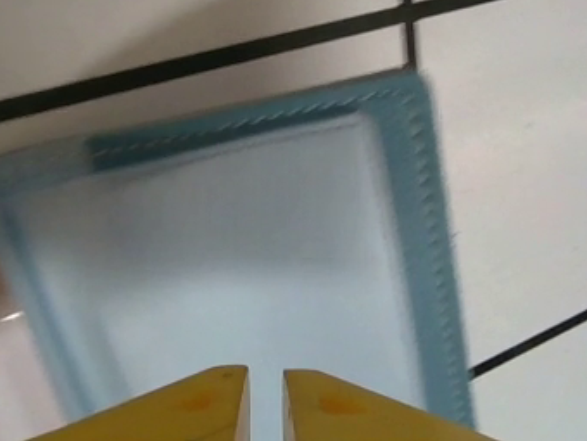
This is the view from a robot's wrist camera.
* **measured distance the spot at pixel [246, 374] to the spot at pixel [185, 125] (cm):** 5.6
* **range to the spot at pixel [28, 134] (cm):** 11.7
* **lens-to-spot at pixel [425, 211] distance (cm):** 16.2
